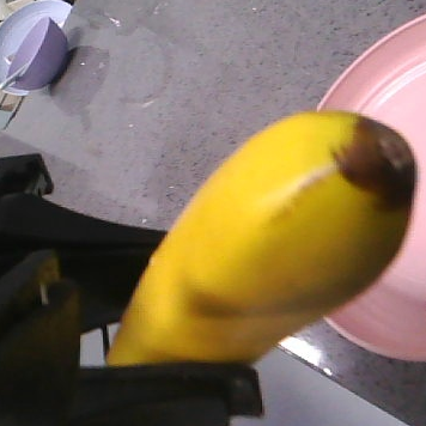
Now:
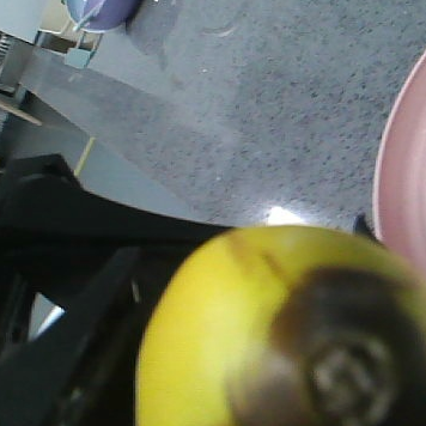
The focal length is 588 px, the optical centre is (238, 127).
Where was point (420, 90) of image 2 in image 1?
hidden
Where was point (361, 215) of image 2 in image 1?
hidden
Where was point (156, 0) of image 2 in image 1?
[83, 64]
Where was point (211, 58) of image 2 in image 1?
[137, 114]
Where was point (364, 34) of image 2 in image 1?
[274, 91]
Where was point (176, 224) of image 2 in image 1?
moved
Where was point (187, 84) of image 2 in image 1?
[113, 138]
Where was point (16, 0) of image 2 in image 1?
out of view
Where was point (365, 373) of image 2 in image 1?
on the gripper
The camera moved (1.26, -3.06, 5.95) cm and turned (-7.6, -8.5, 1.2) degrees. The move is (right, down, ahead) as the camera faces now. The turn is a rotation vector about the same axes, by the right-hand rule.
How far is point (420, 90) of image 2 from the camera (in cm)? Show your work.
Same point in image 1: hidden, so can't triangulate
Depth ≈ 32.0 cm
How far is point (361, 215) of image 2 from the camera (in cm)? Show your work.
Same point in image 1: hidden, so can't triangulate
Depth ≈ 34.2 cm
